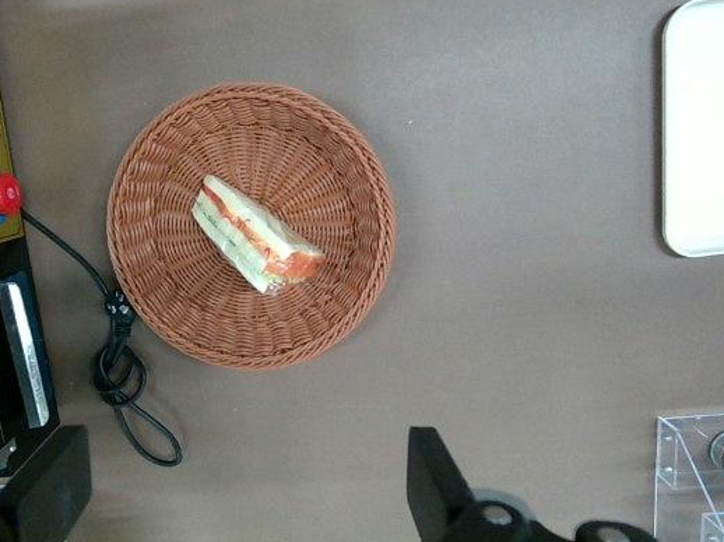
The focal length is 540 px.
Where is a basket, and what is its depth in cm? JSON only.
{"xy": [171, 261], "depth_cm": 60.0}
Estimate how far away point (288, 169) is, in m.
0.57
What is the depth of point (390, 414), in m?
0.64
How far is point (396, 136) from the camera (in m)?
0.58
